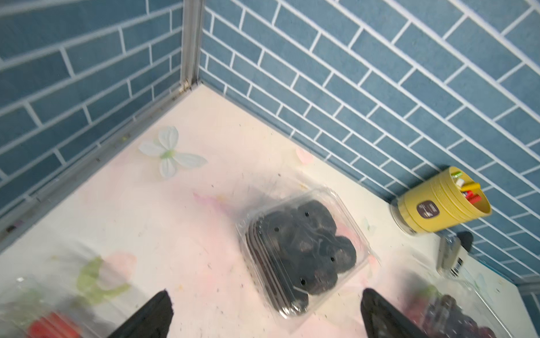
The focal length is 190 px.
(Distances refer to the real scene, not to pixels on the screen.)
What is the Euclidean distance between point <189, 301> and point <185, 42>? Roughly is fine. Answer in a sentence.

The segment joining point <189, 301> and point <185, 42> has a length of 18 inches.

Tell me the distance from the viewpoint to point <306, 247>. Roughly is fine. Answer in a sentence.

The distance from the camera to point <306, 247> is 11 inches.

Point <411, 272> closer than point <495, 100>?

no

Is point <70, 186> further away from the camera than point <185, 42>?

no

